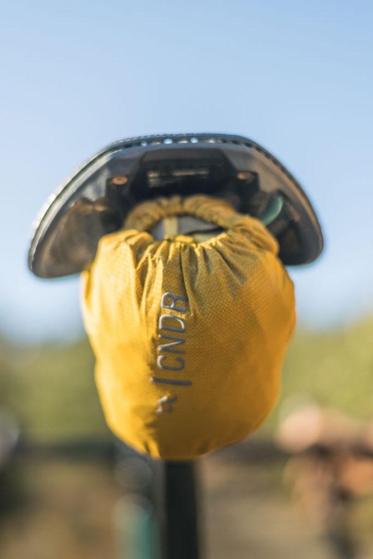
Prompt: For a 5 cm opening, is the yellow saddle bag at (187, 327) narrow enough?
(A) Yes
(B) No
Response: (B)

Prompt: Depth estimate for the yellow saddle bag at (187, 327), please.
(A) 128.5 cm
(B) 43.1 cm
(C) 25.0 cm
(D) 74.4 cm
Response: (B)

